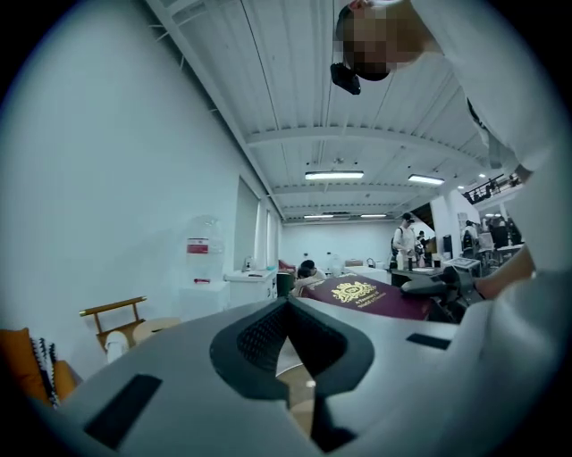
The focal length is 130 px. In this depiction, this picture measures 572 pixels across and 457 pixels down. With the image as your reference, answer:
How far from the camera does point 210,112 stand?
127.1 cm

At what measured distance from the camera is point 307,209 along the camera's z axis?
5093mm

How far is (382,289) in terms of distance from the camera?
22.9cm

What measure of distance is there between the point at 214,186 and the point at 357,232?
16.797 feet

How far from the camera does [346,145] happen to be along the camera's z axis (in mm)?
2208

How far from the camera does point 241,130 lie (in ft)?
6.132

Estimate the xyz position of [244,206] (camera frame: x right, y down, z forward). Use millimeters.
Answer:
(-861, -480, 2831)

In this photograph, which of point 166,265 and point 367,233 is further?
point 367,233

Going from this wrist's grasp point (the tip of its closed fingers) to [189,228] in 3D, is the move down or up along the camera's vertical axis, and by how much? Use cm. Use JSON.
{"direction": "up", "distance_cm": 5.2}

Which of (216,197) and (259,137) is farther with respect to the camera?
(259,137)

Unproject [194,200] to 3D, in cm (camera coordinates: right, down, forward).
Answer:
(-87.9, -27.9, 116.5)

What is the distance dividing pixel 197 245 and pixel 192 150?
1.002 metres

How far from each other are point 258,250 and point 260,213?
1.051 m

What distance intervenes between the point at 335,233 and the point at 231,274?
4.423m

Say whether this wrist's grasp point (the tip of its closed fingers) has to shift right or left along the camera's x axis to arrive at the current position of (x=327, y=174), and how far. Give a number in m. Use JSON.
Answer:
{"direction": "right", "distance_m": 0.883}

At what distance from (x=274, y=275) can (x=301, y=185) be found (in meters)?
2.705

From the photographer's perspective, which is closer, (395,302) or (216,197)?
(395,302)

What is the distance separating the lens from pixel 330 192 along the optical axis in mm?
3757

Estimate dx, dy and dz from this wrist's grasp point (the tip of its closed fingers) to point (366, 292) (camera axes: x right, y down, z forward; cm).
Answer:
(15.8, 7.5, 12.3)

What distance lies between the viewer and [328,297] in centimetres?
24.4

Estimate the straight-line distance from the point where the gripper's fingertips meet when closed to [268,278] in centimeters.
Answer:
189.2

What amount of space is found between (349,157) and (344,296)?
3.114 m

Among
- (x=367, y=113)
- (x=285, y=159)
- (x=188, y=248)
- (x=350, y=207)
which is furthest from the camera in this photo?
(x=350, y=207)

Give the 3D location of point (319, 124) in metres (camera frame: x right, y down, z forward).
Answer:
(0.563, -1.674, 1.805)

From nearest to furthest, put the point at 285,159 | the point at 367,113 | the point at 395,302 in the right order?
1. the point at 395,302
2. the point at 367,113
3. the point at 285,159

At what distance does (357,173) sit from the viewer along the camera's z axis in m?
2.491

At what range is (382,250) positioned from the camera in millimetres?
4661
